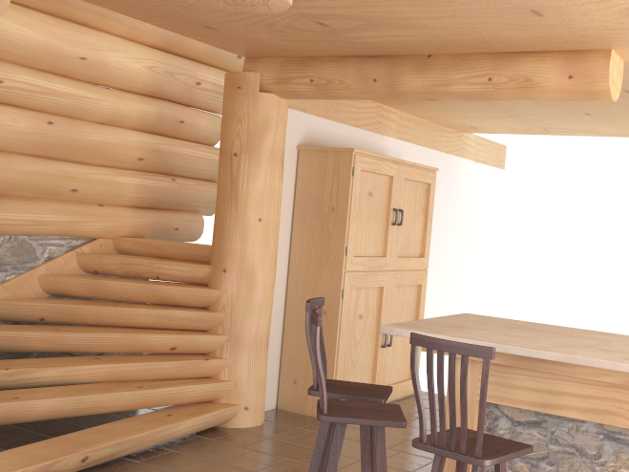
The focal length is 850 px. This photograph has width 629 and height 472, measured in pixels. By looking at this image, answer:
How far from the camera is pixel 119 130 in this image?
755cm

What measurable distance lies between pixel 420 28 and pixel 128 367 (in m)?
3.26

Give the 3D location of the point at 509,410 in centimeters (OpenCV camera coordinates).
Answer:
(95, 85, 408)

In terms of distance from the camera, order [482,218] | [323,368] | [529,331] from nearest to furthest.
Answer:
[323,368]
[529,331]
[482,218]

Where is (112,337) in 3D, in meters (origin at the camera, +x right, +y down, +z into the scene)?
(-1.55, 0.78, 6.56)

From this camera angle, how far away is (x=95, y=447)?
5452 mm

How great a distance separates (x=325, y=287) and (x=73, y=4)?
3.14m

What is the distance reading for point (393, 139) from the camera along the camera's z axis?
9329mm

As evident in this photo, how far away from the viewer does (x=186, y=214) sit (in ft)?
27.5

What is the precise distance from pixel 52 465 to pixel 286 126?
11.9 ft

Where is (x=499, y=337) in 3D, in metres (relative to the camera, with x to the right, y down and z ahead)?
(0.92, 0.51, 4.17)

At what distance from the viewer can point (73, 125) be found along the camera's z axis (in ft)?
23.3

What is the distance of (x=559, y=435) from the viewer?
13.0 ft

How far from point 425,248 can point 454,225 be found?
2300 mm

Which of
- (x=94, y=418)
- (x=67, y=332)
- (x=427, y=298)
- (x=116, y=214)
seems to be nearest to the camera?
(x=67, y=332)

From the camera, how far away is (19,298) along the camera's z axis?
6.83 meters

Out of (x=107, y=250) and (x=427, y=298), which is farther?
(x=427, y=298)

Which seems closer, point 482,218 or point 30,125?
point 30,125

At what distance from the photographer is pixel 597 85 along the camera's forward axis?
5.53 m

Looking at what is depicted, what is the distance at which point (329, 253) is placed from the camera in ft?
24.6

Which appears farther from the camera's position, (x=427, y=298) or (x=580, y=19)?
(x=427, y=298)

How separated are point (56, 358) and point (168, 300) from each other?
3.42 feet

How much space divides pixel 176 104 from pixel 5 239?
220 cm
